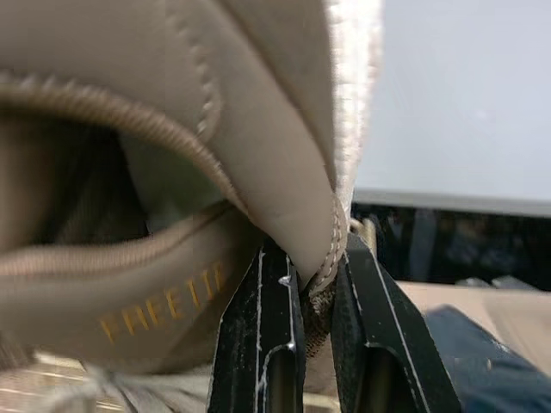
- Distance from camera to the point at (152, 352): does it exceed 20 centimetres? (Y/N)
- N
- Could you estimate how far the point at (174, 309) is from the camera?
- About 7 centimetres from the camera.
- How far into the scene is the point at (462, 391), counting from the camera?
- It's roughly 31 centimetres from the lens.
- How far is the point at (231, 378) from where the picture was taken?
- That's 6 centimetres.
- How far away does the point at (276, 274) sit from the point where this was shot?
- 7 centimetres or so.
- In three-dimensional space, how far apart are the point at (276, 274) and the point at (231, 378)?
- I get 2 centimetres.
